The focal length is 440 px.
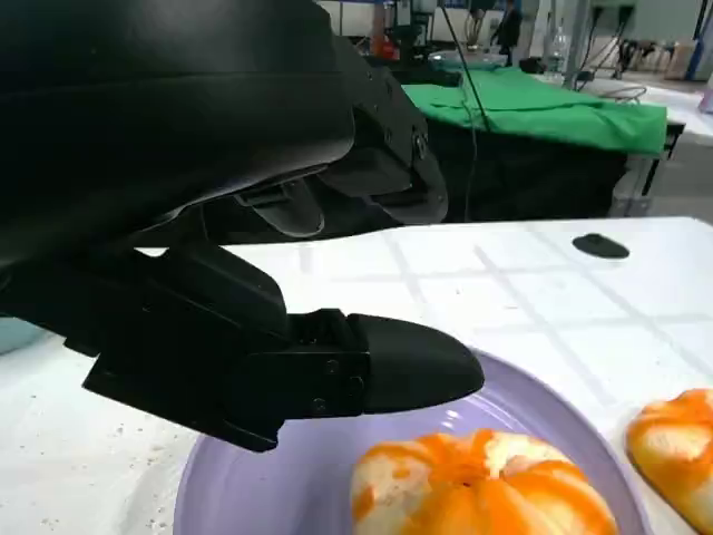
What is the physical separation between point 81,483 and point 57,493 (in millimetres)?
10

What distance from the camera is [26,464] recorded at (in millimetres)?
223

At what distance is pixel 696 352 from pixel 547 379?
0.435 ft

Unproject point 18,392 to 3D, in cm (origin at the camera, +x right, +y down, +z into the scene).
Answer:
(-21.0, 7.6, 26.5)

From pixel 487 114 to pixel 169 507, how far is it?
0.712 metres

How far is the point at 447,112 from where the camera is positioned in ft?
2.372

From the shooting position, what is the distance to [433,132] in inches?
28.80

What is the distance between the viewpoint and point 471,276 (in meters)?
0.423

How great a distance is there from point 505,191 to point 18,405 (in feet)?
2.346

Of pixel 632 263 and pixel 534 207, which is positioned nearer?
pixel 632 263

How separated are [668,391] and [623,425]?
5.5cm

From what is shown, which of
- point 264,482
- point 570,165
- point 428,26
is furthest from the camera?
point 428,26

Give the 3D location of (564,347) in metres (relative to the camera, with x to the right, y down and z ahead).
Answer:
(0.152, 0.059, 0.329)

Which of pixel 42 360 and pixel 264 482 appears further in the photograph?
pixel 42 360

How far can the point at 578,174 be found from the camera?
0.760 meters

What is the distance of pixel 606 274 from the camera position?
436mm

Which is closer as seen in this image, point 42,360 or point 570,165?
point 42,360

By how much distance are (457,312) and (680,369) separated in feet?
0.534

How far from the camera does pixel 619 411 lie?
0.273 m

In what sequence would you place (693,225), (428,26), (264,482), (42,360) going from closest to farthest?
(264,482) < (42,360) < (693,225) < (428,26)

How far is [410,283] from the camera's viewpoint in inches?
16.03

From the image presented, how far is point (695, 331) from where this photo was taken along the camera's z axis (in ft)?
1.161

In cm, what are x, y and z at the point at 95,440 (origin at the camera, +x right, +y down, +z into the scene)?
(-14.6, 9.4, 23.7)
